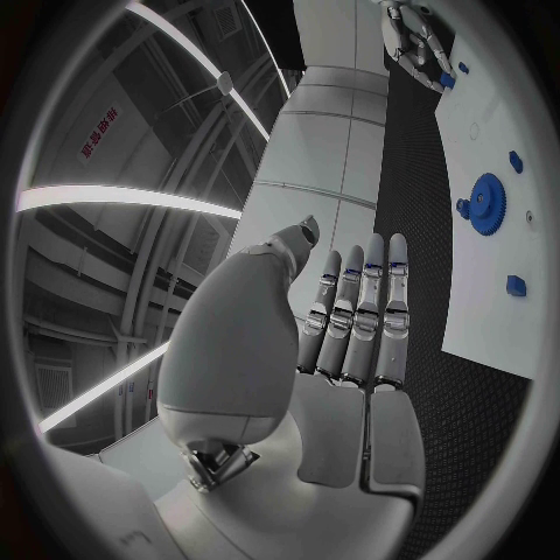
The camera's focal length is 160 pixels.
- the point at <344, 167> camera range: 117.9 centimeters.
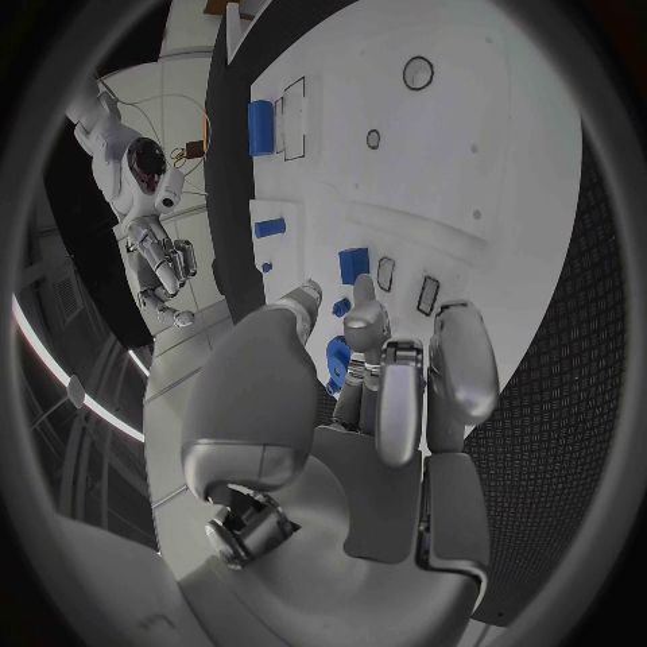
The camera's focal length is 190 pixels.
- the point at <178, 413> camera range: 117.2 centimeters.
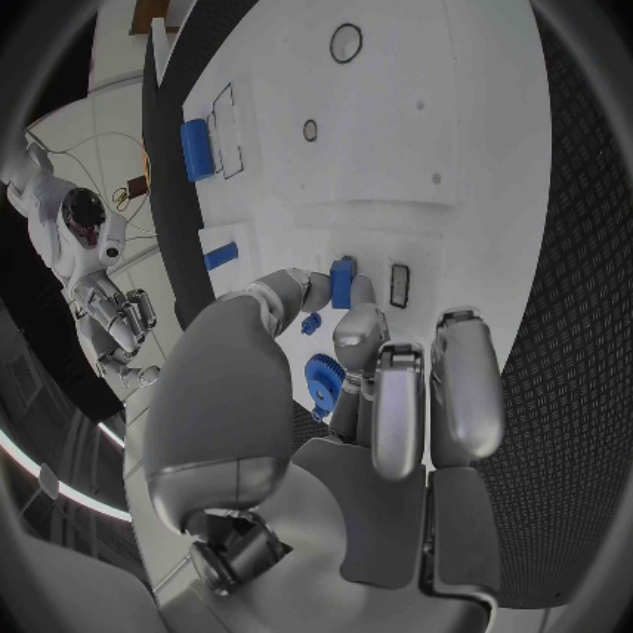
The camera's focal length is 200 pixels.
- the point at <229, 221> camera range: 22.5 centimeters.
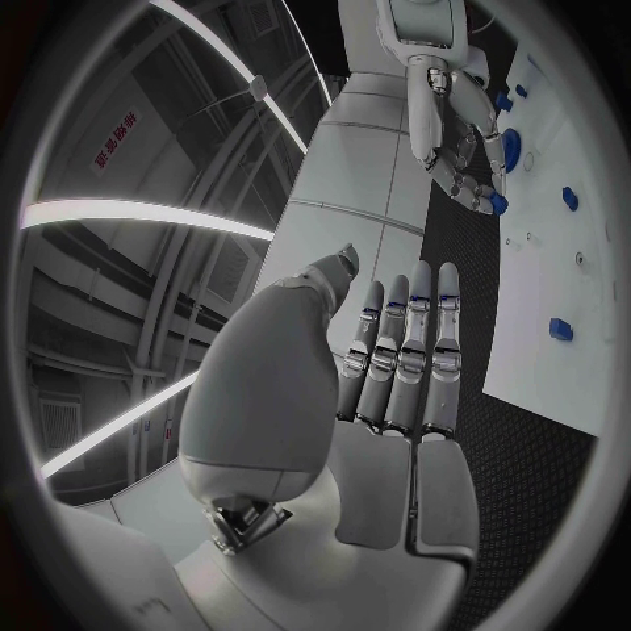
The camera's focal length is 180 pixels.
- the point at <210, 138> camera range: 173.9 centimeters.
